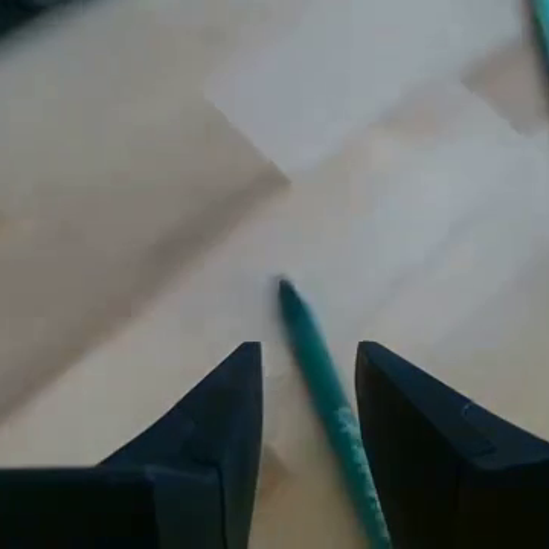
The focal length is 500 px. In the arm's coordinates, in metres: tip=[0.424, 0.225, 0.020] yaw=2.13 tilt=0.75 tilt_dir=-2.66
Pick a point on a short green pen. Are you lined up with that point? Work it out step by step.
Short green pen: at (324, 400)
Spot straight below the gripper: (297, 377)
Offset right in the picture ≈ 0.007 m
Offset up in the picture ≈ -0.006 m
Picture right, in the arm's axes = (cos(yaw), sin(yaw)) = (cos(2.13), sin(2.13)) = (-0.531, 0.848)
Picture up, in the arm's axes = (-sin(yaw), cos(yaw)) = (-0.848, -0.531)
Move = offset right × picture right + offset up × picture up = 0.007 × (-0.531, 0.848) + (-0.006) × (-0.848, -0.531) = (0.001, 0.009) m
New position = tip + move = (0.424, 0.225) + (0.001, 0.009) = (0.425, 0.234) m
Length of the move = √(0.001² + 0.009²) = 0.009 m
Lined up (within 0.02 m)? 0.009 < 0.02, so yes
